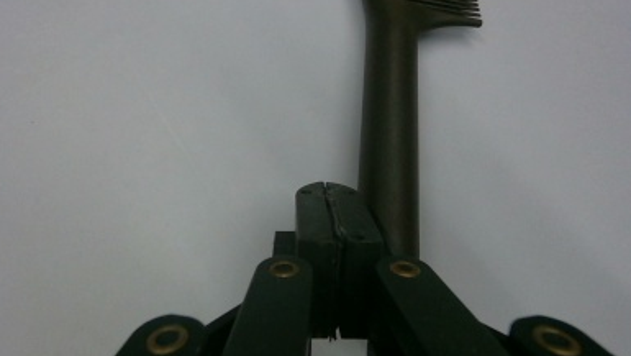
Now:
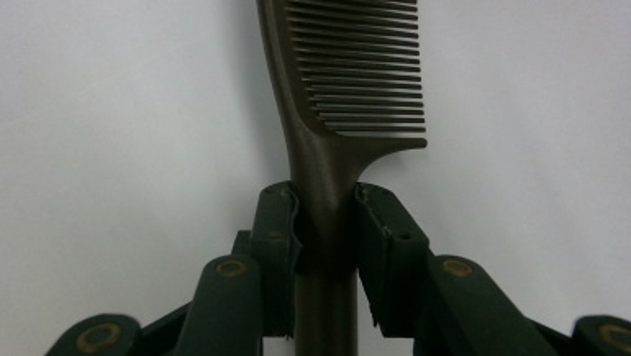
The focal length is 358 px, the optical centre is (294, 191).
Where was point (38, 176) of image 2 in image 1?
[158, 66]
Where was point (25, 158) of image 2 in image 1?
[150, 55]
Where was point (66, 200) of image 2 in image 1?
[178, 81]
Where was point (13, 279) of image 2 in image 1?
[135, 142]
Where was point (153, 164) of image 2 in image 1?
[245, 52]
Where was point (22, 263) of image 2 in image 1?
[142, 129]
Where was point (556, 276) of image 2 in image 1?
out of view
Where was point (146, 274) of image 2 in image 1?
[242, 132]
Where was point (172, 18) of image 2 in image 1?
out of view
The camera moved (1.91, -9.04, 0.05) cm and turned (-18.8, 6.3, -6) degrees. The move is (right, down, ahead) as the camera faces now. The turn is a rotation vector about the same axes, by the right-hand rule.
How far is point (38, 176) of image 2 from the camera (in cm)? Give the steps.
Match in image 1: (158, 66)
Lens distortion: small
Corrected for the turn = (158, 66) rotated by (18.8, -6.3, 6) degrees = (100, -123)
Disparity in y = -123 - 176 = -299 px
Pixels from centre = -123 - 191 = -314 px
Depth = (focal length * move down - pixels from centre * move ahead) / disparity = (358 * (-9.04) - (-314) * 0.05) / (-299) = (-3236.32 - (-15.7)) / (-299) = -3220.62 / (-299) = 10.8 cm
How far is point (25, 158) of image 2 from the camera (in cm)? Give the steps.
Match in image 1: (150, 55)
Lens distortion: small
Corrected for the turn = (150, 55) rotated by (18.8, -6.3, 6) degrees = (88, -143)
Disparity in y = -143 - 158 = -301 px
Pixels from centre = -143 - 191 = -334 px
Depth = (focal length * move down - pixels from centre * move ahead) / disparity = (358 * (-9.04) - (-334) * 0.05) / (-301) = (-3236.32 - (-16.7)) / (-301) = -3219.62 / (-301) = 10.7 cm
